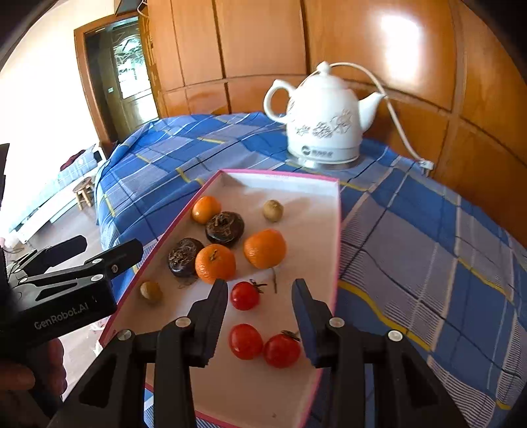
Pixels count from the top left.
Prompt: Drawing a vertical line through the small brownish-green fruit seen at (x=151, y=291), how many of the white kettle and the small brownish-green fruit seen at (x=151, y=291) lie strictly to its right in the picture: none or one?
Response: One

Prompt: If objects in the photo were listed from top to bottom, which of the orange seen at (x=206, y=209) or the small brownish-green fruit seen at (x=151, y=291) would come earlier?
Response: The orange

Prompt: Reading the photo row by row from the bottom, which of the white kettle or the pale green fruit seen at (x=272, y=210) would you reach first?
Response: The pale green fruit

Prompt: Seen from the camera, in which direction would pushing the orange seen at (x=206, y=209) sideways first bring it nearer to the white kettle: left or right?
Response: Right

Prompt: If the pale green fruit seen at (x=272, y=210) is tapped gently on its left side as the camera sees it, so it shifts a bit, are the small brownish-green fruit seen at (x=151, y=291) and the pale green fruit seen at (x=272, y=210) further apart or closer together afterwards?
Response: Further apart

